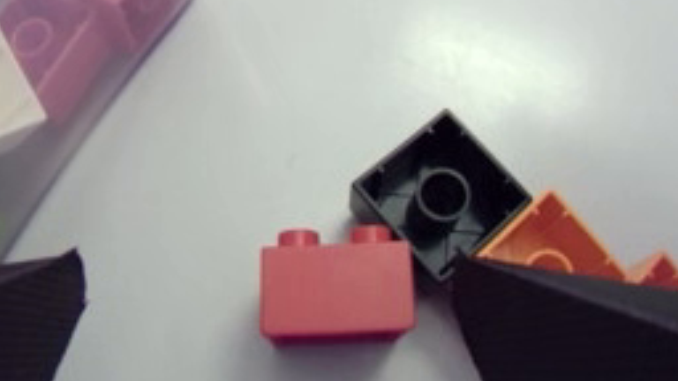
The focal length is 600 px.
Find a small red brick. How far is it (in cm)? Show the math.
Position in the image: (335, 284)
Edge pixels: (261, 287), (412, 280)
Size in the image = √((412 − 261)² + (287 − 280)²) = 151 px
Physical size ≈ 3.1 cm
Distance from the camera = focal length × physical size ÷ size in the image = 600 × 3.1 ÷ 151 = 12.3 cm
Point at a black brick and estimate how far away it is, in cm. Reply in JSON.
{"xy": [443, 186], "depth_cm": 13.7}
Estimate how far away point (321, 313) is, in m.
0.117
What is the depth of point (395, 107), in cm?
17.0
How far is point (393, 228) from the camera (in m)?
0.134
